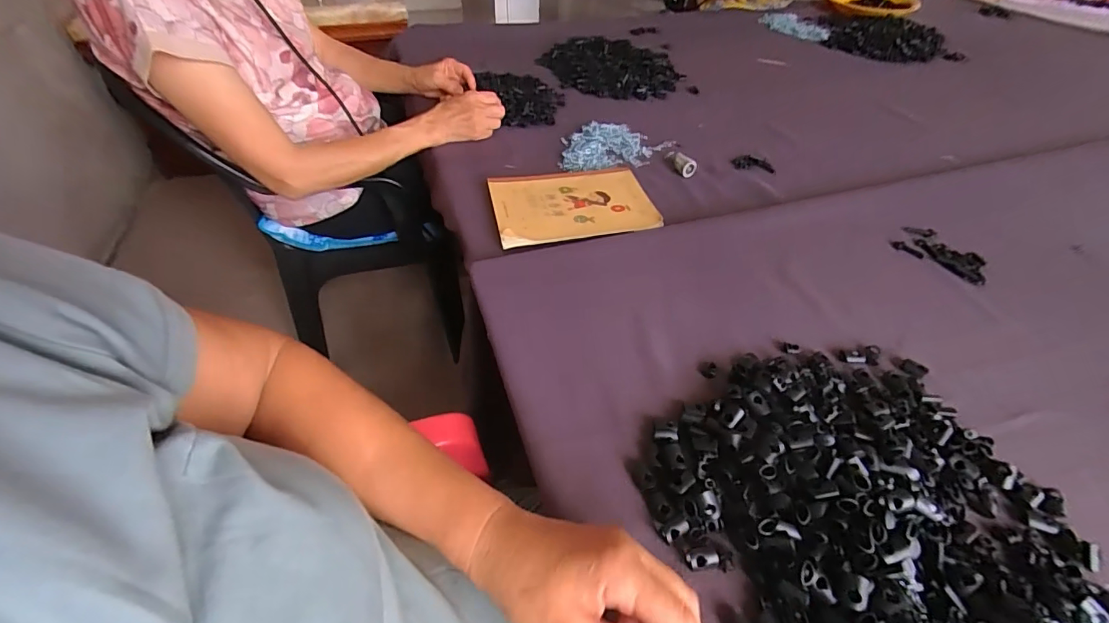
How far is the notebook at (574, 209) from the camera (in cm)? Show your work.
Endpoints: (493, 214), (645, 192)
Physical size ≈ 20.8 cm
Size in pixels = √((645 - 493)² + (214 - 192)²) = 154 px
Focal length ≈ 470 px
Depth = focal length × physical size / size in pixels = 470 × 20.8 / 154 = 63.5 cm
